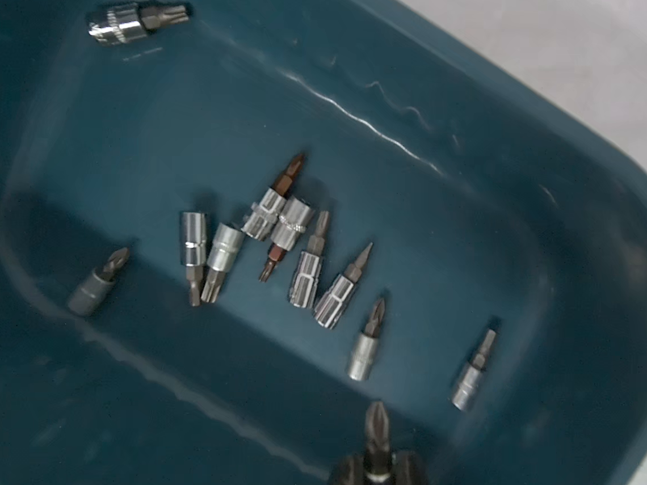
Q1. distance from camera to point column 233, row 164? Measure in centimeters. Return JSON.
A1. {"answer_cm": 17.1}

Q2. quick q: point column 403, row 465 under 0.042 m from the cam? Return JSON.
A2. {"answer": false}

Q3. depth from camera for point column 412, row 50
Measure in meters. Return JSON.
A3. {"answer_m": 0.101}

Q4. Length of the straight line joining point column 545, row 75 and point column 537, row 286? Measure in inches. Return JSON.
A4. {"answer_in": 3.2}

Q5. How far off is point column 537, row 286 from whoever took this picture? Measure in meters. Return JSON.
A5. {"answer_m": 0.150}

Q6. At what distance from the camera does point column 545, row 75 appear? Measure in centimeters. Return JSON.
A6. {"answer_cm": 14.6}

